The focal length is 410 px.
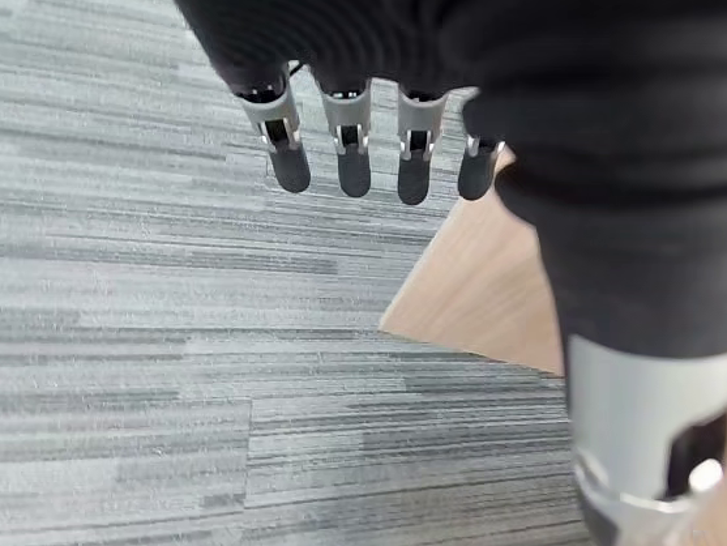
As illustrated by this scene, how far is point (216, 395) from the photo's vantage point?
50.6 cm

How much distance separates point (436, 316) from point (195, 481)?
355mm

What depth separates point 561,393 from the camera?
2.168 ft

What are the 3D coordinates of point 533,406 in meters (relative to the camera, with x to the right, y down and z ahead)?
(0.265, 0.210, 0.631)

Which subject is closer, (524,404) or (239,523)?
(239,523)

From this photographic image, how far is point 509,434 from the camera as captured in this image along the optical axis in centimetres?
59.8

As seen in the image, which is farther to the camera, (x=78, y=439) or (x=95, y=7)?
(x=95, y=7)

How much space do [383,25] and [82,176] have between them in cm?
66.1

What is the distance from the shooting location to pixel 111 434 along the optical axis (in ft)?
1.507

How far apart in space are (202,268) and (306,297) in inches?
5.88

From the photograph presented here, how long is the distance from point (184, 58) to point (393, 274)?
53.8 cm

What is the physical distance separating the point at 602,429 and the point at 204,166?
2.232 feet

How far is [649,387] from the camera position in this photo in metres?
0.068

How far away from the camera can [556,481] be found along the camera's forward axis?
0.587 meters

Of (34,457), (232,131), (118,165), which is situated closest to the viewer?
(34,457)

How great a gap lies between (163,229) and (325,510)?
0.434 metres

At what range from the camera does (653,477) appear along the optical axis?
0.249ft

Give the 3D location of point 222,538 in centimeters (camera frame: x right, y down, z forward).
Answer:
(-15.4, 29.0, 44.2)

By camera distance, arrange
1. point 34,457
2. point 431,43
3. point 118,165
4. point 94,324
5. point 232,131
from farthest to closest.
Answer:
1. point 232,131
2. point 118,165
3. point 94,324
4. point 34,457
5. point 431,43

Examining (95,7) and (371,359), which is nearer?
(371,359)

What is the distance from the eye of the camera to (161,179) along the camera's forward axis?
0.624m

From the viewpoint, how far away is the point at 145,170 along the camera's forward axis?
2.046 ft

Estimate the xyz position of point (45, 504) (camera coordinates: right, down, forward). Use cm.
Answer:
(-32.7, 23.9, 41.6)
